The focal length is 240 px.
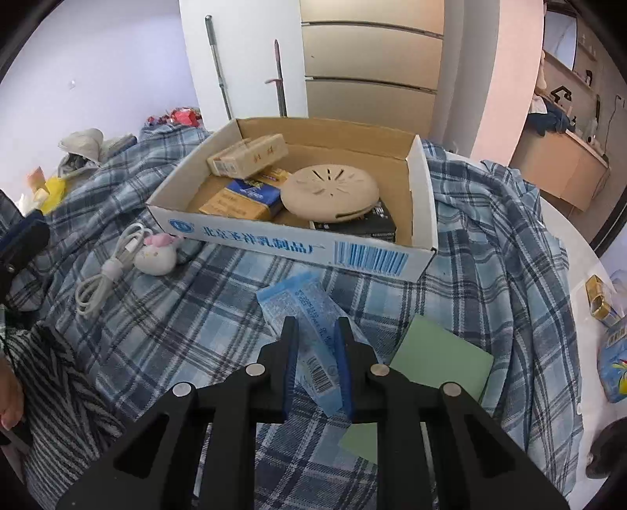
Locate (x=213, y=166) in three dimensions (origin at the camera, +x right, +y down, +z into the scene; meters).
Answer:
(-0.111, -0.107, 0.239)

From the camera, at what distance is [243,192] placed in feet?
0.672

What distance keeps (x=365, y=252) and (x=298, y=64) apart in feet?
4.788

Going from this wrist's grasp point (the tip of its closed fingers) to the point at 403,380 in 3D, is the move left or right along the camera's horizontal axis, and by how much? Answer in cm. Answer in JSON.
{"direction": "right", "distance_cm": 2.9}

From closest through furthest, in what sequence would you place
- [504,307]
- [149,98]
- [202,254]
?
[504,307], [202,254], [149,98]

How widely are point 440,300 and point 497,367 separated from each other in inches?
2.69

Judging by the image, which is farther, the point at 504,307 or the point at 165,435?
the point at 504,307

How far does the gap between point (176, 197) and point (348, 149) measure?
0.210 metres

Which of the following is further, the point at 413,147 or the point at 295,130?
the point at 295,130

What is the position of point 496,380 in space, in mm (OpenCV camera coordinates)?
(116, 75, 105)

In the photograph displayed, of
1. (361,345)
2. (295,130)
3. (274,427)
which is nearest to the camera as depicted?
(361,345)

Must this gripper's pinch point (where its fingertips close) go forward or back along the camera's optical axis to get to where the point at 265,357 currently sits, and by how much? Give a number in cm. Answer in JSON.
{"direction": "back", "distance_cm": 4.3}

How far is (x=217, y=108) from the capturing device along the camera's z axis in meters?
1.364

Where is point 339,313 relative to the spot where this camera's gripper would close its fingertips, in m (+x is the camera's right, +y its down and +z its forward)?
(0.014, -0.007, 0.006)

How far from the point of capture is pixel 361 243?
14.8 centimetres

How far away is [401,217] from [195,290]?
189mm

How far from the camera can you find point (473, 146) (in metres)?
0.851

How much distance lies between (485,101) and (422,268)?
3.595 feet

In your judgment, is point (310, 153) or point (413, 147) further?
point (310, 153)

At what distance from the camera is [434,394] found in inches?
2.58

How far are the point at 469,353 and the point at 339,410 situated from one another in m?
0.091

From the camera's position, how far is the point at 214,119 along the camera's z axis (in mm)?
1444

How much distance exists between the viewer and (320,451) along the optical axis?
0.105m

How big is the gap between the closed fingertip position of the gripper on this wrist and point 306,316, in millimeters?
9

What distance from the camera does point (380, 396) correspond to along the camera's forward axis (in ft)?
0.224

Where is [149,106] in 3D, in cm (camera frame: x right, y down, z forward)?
(-194.3, -185.0, 192.6)

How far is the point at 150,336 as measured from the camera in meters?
0.146
